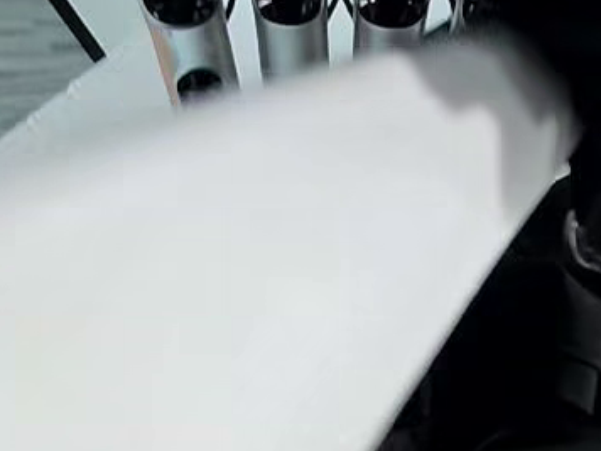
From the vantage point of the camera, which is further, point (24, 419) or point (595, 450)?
point (595, 450)

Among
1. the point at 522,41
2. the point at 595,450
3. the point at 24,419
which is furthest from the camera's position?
the point at 595,450

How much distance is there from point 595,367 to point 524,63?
7.5cm

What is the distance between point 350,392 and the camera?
60 mm

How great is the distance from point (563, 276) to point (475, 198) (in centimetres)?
5.9

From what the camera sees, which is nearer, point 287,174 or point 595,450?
point 287,174

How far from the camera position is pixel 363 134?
61 mm

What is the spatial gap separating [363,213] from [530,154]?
31mm

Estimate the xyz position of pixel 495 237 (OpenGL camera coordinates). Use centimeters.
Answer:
(2.8, -0.2, -7.3)

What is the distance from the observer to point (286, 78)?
0.062m

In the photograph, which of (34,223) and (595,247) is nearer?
(34,223)

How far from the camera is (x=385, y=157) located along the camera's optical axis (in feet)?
0.207

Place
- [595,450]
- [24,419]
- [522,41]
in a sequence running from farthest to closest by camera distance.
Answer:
[595,450], [522,41], [24,419]

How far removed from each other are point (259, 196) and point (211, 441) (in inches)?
0.97

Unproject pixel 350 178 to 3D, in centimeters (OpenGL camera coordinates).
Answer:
(0.6, 0.5, -6.0)

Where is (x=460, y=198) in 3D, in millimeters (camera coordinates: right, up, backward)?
(21, 4, -69)

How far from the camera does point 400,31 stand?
0.105m

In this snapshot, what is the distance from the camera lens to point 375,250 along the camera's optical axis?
2.45 inches

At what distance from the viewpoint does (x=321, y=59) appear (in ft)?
0.400

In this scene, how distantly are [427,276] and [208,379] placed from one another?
3.0 cm

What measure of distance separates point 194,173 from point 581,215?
71 millimetres

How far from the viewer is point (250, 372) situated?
0.184ft

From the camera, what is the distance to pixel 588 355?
4.32 inches
